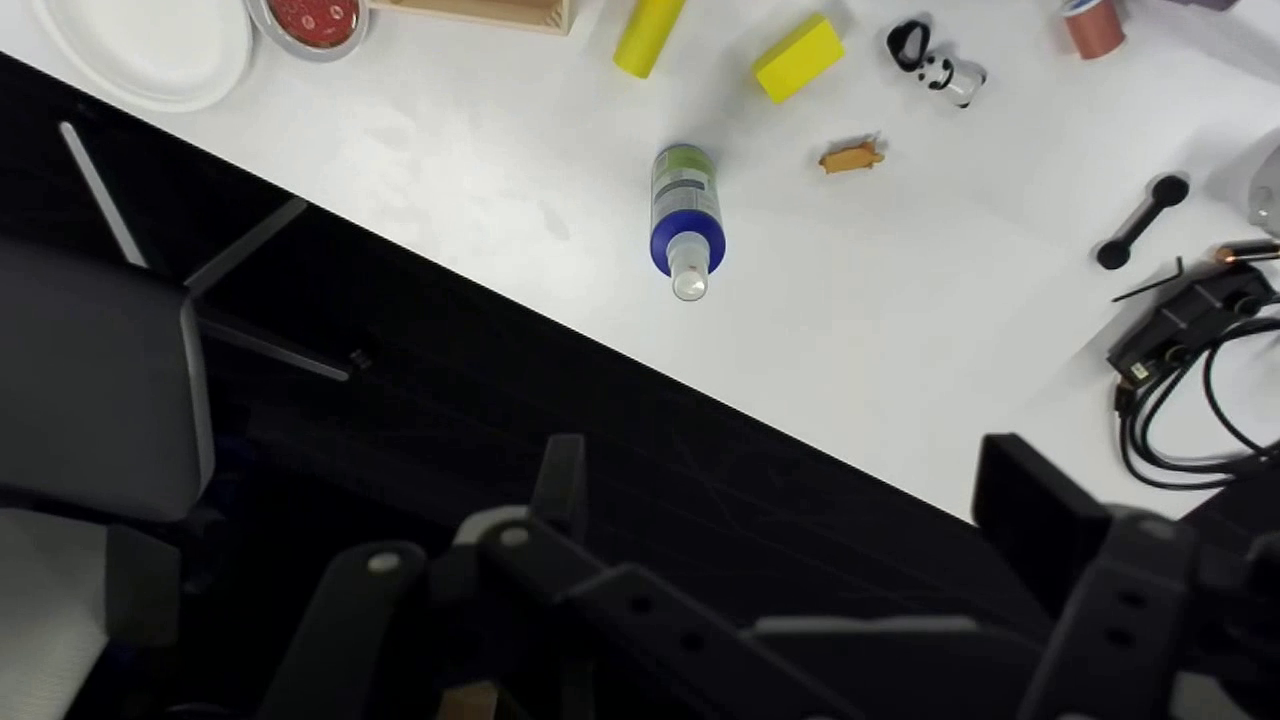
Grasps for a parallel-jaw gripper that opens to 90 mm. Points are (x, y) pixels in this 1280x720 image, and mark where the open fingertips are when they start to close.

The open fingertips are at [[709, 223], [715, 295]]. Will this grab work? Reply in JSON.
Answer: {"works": true}

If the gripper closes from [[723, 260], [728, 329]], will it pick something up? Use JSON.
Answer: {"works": false, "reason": "slips"}

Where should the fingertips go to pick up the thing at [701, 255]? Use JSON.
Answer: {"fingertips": [[638, 263], [741, 261]]}

